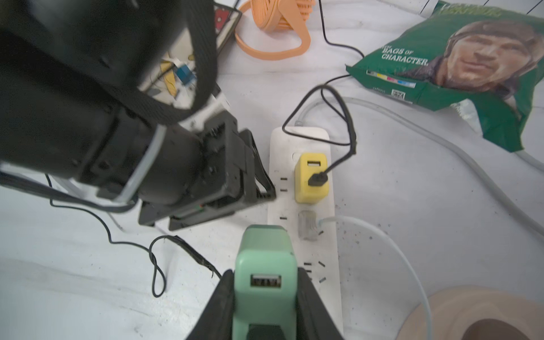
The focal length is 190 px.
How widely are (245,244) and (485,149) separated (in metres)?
0.357

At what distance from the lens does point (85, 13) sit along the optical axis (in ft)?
0.203

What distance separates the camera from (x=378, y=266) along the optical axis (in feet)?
0.714

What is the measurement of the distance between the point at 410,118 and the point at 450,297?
0.210 metres

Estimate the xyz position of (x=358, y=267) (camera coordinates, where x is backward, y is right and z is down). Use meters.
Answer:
(-0.218, 0.105, 0.104)

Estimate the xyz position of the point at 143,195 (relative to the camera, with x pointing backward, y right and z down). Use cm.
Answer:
(-11.4, -7.4, 1.4)

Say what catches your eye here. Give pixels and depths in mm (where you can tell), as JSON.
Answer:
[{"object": "orange fan", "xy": [279, 17]}, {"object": "power strip", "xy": [284, 206], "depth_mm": 229}, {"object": "clear plug", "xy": [307, 225]}, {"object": "black cable", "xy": [346, 116]}, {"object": "yellow adapter", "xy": [311, 176], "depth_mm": 181}, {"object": "green adapter", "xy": [265, 252], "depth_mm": 79}]

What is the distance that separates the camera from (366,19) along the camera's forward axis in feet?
1.128

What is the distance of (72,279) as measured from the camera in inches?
8.79

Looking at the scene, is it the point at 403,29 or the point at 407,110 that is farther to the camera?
the point at 403,29

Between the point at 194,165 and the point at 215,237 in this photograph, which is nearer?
the point at 194,165

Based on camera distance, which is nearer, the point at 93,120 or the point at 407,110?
the point at 93,120

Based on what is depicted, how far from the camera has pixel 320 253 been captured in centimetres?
21.4

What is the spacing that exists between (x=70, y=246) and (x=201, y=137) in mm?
246

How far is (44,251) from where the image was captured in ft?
0.768

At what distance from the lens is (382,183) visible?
248mm

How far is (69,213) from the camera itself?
248 mm

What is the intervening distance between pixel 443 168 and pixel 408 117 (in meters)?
0.079
